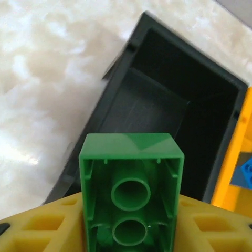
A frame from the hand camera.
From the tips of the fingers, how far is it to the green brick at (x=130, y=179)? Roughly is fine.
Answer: 3 cm
